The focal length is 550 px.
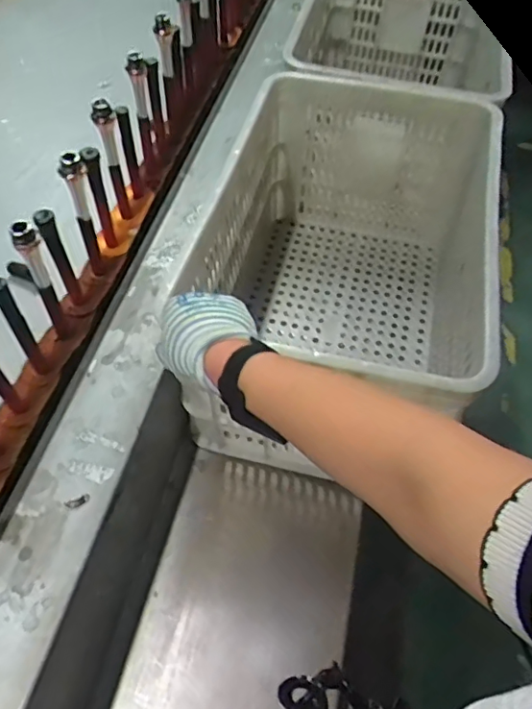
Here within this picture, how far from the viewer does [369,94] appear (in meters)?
0.932

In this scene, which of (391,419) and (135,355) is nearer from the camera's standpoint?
(391,419)

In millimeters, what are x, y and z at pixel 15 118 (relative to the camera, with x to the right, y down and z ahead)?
(-472, -444, 1036)

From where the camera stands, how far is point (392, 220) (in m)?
1.270

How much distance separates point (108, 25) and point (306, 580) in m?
1.307

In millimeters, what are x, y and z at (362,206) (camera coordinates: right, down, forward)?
(207, -318, 1177)

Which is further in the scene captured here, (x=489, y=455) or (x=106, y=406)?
(x=106, y=406)

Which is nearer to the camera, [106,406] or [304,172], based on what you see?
[106,406]

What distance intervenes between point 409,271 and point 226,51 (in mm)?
616

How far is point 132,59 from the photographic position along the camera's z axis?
745 millimetres

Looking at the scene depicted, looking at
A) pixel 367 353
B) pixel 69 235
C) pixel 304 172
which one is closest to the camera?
pixel 69 235

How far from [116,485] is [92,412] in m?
0.100

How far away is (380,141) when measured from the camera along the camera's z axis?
1067 millimetres

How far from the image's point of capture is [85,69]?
1165mm

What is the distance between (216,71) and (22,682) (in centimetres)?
107.3

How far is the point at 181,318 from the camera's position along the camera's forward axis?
54.6cm

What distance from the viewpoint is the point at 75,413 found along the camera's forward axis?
64.7cm

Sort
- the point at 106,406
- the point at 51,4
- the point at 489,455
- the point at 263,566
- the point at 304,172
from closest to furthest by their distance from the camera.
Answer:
the point at 489,455
the point at 106,406
the point at 263,566
the point at 304,172
the point at 51,4

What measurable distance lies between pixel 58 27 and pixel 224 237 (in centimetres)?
92.3

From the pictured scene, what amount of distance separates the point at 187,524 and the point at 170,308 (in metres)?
0.352

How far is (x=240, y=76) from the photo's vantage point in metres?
1.202

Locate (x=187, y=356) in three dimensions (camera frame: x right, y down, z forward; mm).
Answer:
(-76, 2, 532)

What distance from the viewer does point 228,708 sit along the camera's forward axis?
24.98 inches
